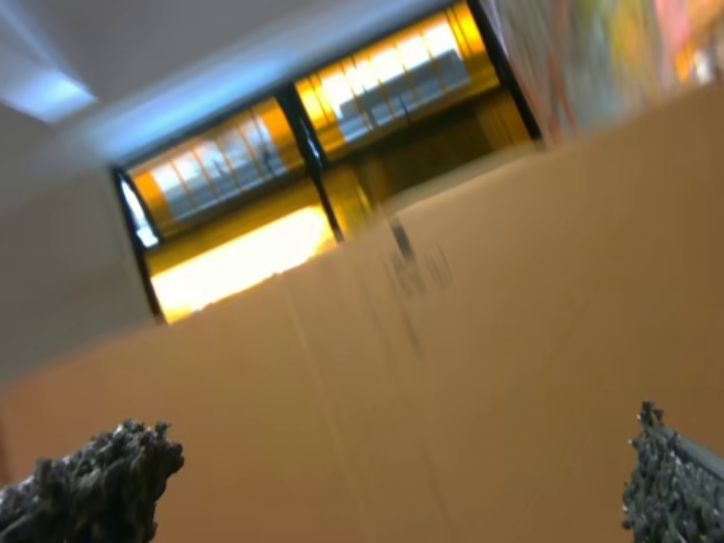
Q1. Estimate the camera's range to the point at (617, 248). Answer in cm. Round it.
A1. 75

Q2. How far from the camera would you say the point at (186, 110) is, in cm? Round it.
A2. 293

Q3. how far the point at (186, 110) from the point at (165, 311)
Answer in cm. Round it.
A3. 123

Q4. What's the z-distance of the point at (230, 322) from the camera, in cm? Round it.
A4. 95

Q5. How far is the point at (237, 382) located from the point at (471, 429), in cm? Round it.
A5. 44

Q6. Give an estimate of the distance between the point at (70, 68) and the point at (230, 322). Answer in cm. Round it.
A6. 244

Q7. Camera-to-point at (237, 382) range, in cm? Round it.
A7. 94

